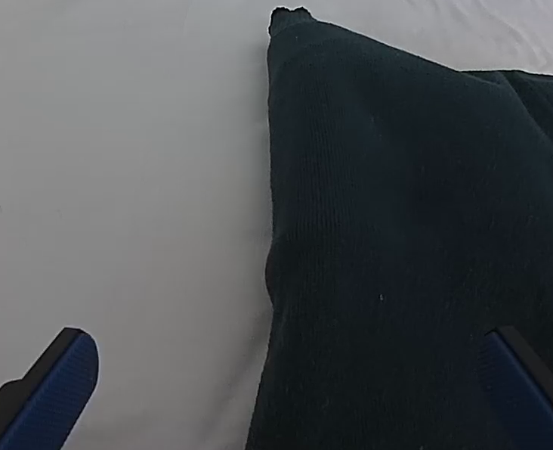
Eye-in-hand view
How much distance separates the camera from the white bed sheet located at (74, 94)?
Around 364 millimeters.
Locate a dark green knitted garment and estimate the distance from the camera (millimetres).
(444, 246), 222 millimeters
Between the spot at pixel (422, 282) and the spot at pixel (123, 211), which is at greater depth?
I'd go with the spot at pixel (123, 211).
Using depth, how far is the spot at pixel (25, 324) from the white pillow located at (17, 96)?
I'd need a view that shows the white pillow, and this one doesn't.
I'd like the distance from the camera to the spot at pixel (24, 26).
The camera is 454 millimeters from the spot at pixel (24, 26).
